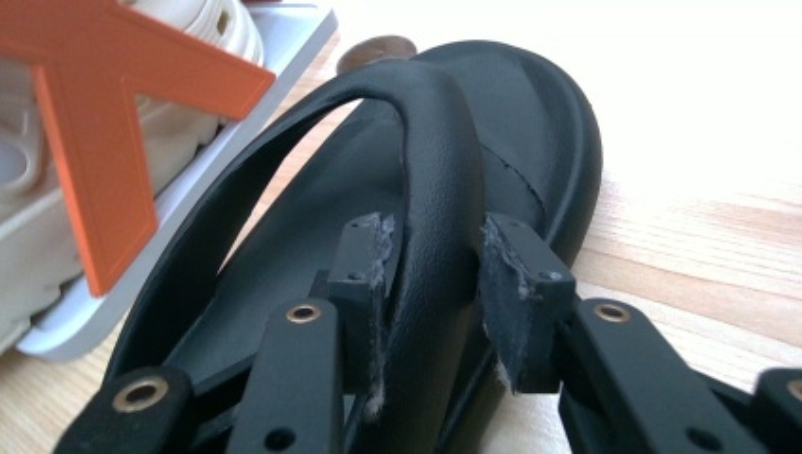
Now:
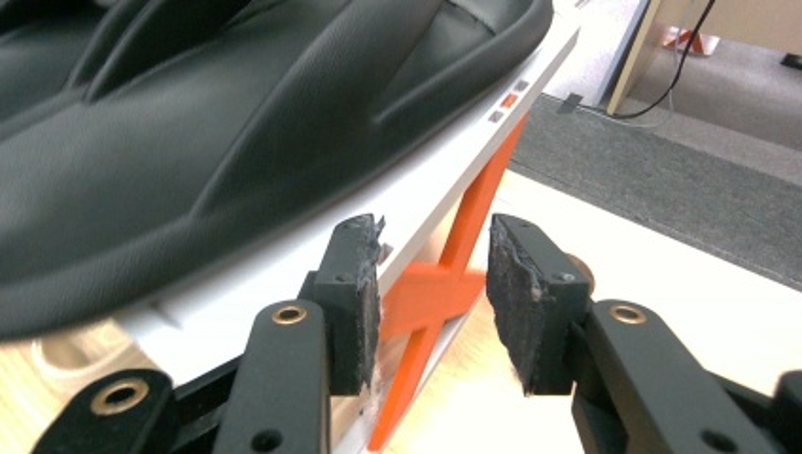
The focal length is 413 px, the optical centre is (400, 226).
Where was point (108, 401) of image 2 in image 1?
on the gripper
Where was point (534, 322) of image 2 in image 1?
on the gripper
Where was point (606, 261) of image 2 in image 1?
[431, 29]
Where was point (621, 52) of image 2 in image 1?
out of view
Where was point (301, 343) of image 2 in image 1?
on the gripper
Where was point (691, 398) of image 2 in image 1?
on the gripper
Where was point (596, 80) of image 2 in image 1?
out of view
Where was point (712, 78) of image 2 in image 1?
out of view
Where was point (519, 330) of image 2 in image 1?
on the gripper
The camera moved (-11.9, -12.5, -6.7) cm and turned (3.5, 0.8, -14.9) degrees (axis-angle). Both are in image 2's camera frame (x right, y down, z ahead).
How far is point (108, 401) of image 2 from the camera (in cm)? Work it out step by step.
Same point in image 1: it moves with the camera, so can't triangulate
Depth by eye ≈ 5.2 cm
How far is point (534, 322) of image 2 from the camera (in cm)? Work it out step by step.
Same point in image 1: it moves with the camera, so can't triangulate
Depth by eye ≈ 7.7 cm
